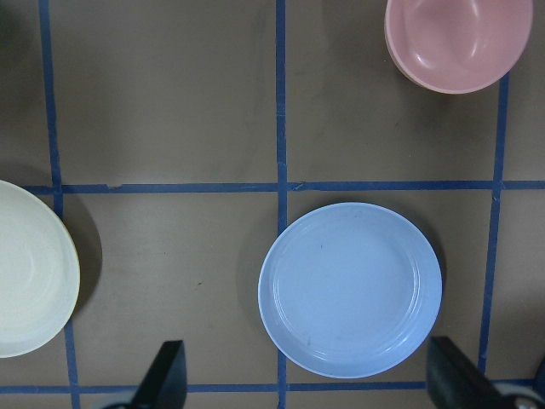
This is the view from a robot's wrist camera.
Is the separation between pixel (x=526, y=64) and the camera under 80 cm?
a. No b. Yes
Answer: b. Yes
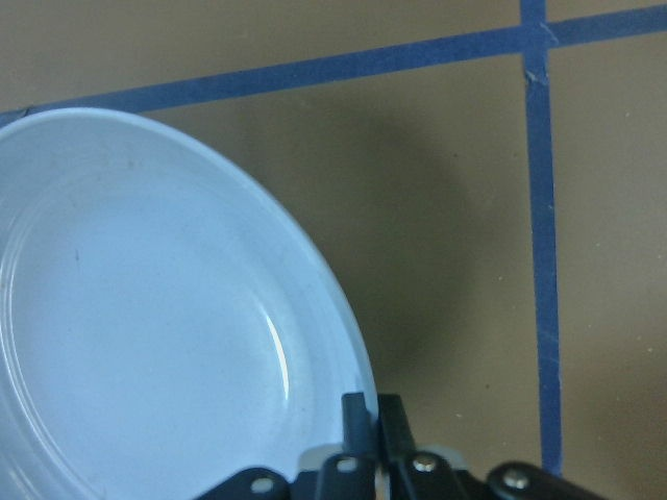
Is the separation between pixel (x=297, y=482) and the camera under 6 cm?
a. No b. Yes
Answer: a. No
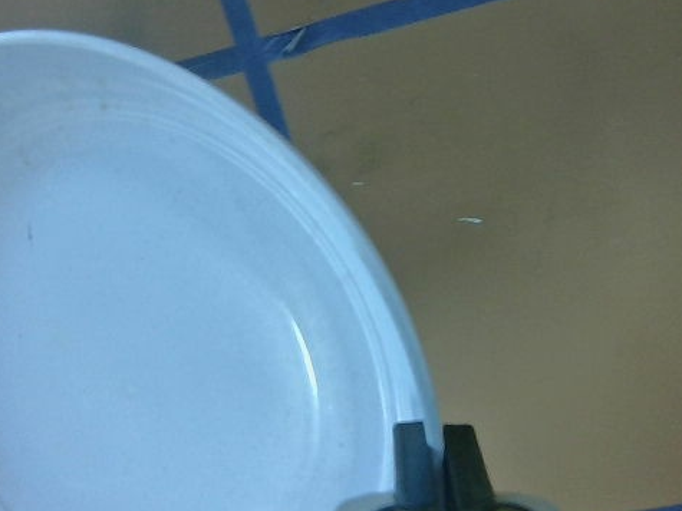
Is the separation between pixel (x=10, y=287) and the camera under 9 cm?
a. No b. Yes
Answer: a. No
